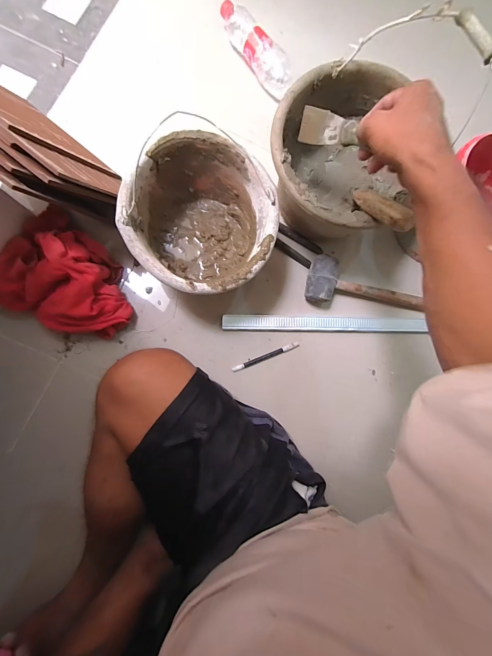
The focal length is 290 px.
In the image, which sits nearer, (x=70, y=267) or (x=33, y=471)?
(x=70, y=267)

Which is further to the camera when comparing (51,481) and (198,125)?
(51,481)

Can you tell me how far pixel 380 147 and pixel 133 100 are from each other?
627 mm

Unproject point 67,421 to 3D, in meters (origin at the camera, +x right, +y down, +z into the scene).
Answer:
(-0.346, 0.182, 0.571)

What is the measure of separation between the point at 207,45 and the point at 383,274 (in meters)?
0.70

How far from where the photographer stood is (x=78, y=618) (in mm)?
453

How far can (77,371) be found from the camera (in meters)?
0.57

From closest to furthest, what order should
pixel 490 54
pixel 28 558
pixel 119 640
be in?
1. pixel 490 54
2. pixel 119 640
3. pixel 28 558

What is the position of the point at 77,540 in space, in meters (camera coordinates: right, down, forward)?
(-0.311, 0.394, 0.546)

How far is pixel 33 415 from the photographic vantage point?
561 mm

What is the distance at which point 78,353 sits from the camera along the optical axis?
1.878 feet

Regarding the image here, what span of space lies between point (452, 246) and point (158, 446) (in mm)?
421

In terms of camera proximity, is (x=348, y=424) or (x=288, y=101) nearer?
(x=288, y=101)

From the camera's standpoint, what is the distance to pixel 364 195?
45.7cm

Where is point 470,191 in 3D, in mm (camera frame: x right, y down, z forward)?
(210, -128, 271)

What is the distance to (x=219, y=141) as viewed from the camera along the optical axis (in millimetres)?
476

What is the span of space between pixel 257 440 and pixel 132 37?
0.91 m

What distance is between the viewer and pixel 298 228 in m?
0.60

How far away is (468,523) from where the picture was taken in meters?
0.17

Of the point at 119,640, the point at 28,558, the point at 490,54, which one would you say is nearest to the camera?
the point at 490,54

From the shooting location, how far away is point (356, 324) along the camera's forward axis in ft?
2.06

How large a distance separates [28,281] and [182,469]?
0.41m
